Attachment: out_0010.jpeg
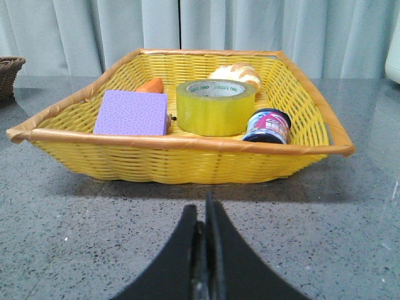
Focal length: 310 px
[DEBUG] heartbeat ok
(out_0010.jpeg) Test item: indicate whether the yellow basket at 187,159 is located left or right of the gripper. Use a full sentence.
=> The yellow basket at 187,159 lies to the gripper's left.
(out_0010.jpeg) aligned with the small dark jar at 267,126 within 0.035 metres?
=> nope
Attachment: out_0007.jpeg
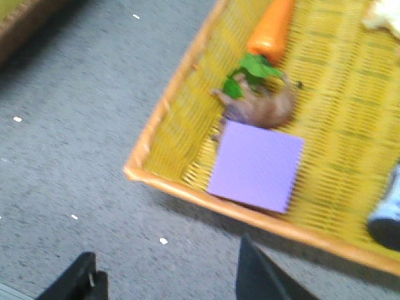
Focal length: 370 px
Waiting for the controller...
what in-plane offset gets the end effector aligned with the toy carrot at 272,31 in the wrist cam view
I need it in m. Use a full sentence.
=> Before approaching the toy carrot at 272,31, the arm must first move 0.116 metres right and 0.072 metres up.
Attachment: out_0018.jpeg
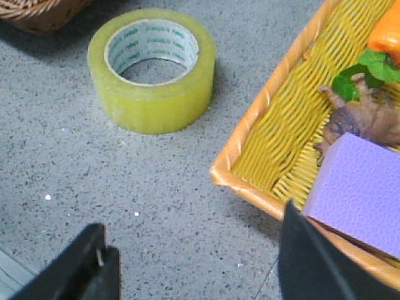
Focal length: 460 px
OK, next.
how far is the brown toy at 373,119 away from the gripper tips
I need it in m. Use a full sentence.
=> Distance from the claw tips to the brown toy at 373,119 is estimated at 0.288 metres.
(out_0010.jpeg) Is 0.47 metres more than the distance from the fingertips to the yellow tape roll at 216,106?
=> yep
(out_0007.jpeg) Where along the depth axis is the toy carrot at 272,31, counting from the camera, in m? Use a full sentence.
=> The toy carrot at 272,31 lies at roughly 0.413 metres from the camera.
